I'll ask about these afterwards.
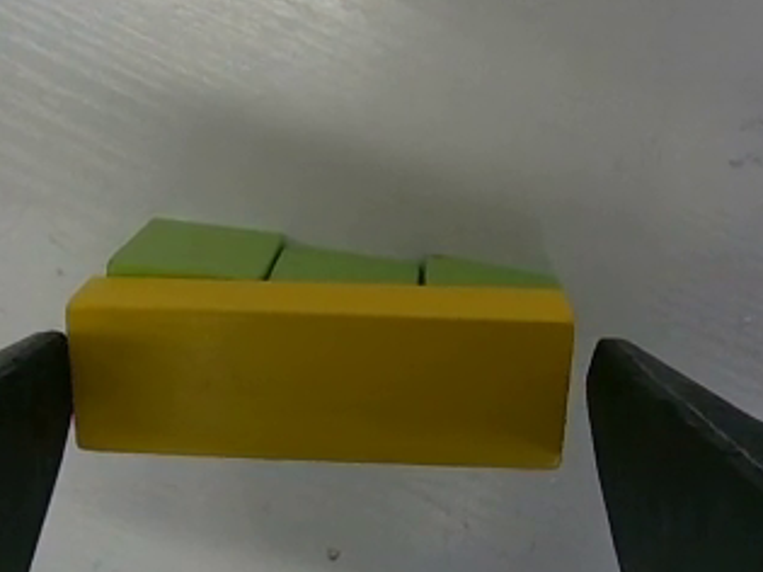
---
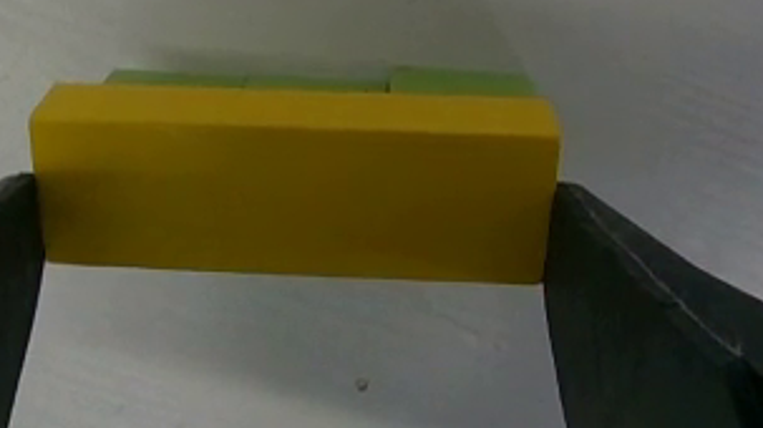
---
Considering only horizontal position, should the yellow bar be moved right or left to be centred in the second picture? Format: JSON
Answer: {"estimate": "right"}
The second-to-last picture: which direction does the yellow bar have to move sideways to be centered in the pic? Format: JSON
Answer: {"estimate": "right"}
